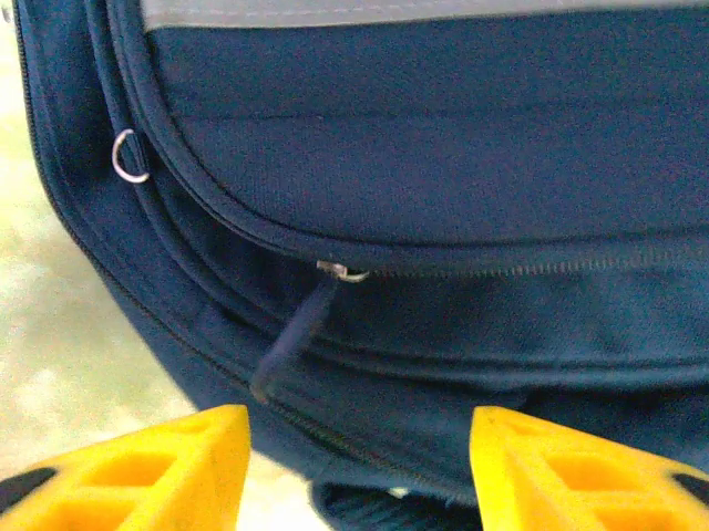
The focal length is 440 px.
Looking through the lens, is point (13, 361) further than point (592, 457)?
Yes

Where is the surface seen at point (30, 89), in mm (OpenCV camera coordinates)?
(-101, -55, 134)

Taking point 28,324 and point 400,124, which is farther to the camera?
point 28,324

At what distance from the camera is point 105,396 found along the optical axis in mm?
156

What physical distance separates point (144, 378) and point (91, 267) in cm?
4.6

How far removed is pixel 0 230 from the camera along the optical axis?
0.153 m

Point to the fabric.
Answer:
(443, 166)

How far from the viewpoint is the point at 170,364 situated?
0.152 meters

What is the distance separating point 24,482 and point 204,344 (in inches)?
2.61

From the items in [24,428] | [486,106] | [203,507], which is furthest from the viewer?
[24,428]

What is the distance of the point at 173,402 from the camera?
16.1cm

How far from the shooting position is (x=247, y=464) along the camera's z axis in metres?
0.094

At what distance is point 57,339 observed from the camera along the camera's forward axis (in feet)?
0.505

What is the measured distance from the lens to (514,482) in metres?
0.069

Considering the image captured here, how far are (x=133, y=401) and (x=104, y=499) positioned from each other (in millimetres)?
112

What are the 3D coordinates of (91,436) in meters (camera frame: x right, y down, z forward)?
(-0.094, 0.061, 0.153)

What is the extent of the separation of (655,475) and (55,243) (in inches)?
7.23

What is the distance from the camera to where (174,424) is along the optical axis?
8.0 centimetres
